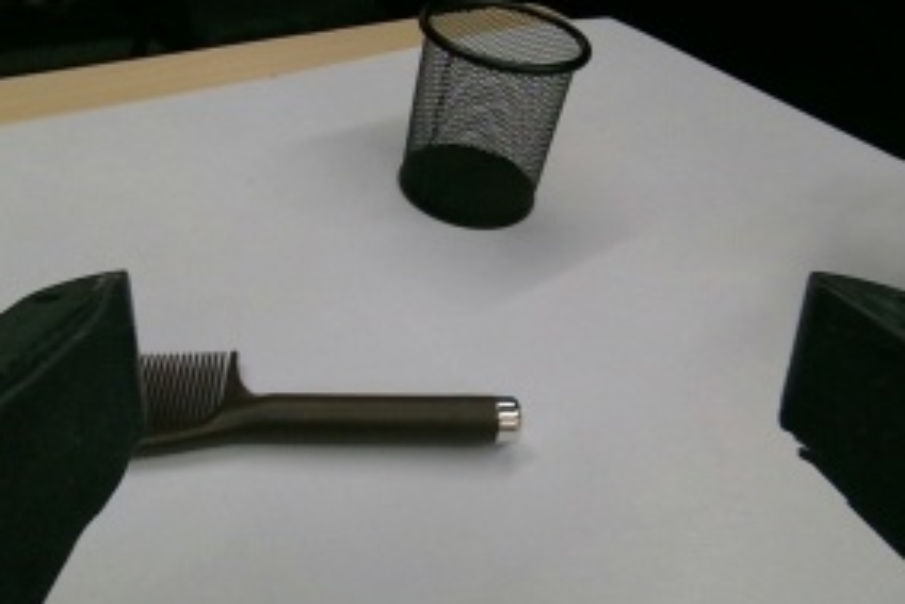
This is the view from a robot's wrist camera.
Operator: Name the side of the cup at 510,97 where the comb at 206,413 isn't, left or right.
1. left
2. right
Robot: 2
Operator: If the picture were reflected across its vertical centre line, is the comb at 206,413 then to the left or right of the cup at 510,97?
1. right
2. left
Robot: 1
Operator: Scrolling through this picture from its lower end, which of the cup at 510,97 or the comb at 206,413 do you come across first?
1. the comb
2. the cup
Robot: 1
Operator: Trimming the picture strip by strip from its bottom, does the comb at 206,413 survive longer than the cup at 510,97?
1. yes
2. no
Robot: 2
